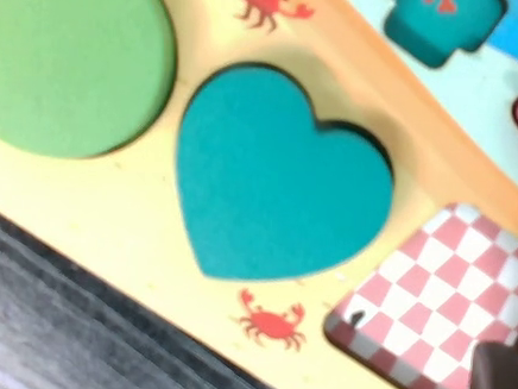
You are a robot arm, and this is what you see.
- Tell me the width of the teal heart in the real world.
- About 0.034 m across.
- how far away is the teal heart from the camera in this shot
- The depth is 0.115 m.
